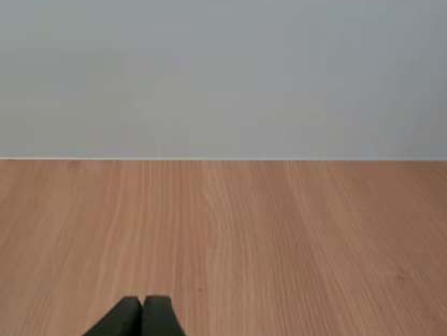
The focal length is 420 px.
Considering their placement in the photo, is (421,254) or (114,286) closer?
(114,286)

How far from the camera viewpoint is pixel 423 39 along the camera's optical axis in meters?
0.388

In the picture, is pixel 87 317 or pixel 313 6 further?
pixel 313 6

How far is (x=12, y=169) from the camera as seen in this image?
1.321 ft

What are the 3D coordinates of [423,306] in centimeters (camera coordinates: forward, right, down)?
(28.4, 13.5, 9.4)

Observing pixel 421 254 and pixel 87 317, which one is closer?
pixel 87 317

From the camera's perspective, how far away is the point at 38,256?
0.301 meters

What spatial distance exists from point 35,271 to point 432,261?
29.8 cm

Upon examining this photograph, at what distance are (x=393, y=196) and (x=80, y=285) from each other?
28.9cm

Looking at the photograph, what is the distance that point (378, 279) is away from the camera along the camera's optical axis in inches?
11.96

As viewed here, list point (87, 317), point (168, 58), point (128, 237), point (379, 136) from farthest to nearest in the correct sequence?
point (379, 136), point (168, 58), point (128, 237), point (87, 317)

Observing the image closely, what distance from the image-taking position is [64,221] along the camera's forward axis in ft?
1.114

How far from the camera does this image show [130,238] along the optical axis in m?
0.326

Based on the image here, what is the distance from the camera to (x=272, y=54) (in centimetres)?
38.4

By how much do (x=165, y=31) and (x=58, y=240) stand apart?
0.648ft

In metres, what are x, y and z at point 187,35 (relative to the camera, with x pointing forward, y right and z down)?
(0.369, -0.032, -0.115)

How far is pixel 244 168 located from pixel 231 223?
90 millimetres

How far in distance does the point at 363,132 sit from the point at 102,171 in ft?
0.868

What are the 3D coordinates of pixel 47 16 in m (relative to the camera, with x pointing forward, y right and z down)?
(0.350, -0.149, -0.128)

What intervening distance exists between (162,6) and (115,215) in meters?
0.180

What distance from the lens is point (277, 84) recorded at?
1.312 ft

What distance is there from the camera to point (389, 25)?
37.9 centimetres

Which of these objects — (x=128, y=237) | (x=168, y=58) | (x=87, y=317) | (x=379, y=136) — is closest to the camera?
(x=87, y=317)
